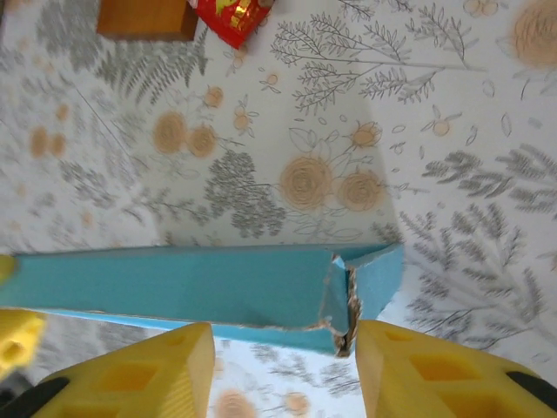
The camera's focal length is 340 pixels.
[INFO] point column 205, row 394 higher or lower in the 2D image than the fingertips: Lower
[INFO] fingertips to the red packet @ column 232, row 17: Left by 37 mm, then up by 96 mm, then forward by 235 mm
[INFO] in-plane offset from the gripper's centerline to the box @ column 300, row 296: Right by 4 mm, then up by 8 mm
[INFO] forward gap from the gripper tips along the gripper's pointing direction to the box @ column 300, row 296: 8 mm
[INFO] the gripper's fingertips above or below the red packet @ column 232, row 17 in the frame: Below
